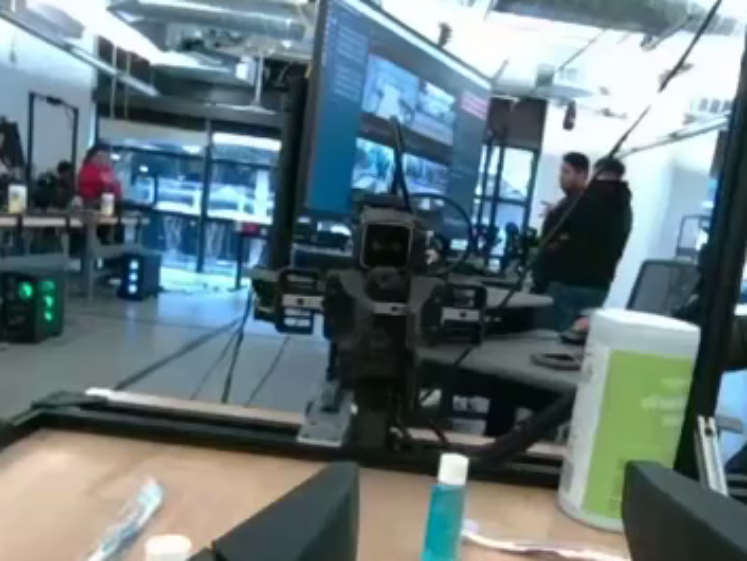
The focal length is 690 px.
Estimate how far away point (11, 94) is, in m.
5.045
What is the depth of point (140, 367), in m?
4.181
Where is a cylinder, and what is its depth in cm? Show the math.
Pixel: (631, 418)
Edges: (605, 528), (647, 314)
Size in pixels = √((647 - 605)² + (528 - 314)²) = 218 px
Actual size ≈ 21.3 cm
Depth = focal length × actual size / size in pixels = 690 × 21.3 / 218 = 67.4 cm
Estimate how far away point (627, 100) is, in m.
5.137
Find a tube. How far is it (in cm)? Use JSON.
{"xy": [445, 513], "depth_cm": 55.1}
